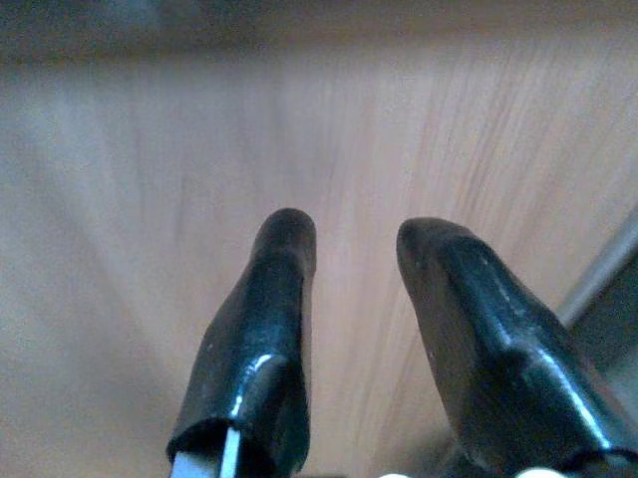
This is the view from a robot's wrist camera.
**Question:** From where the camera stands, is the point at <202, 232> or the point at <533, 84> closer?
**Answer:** The point at <533, 84>.

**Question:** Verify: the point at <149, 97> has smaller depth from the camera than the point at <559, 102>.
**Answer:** Yes.

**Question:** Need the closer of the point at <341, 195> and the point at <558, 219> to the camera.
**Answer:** The point at <341, 195>.

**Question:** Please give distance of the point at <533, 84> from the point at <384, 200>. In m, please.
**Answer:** 0.085 m.

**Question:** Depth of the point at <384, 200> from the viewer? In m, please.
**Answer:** 0.210 m.

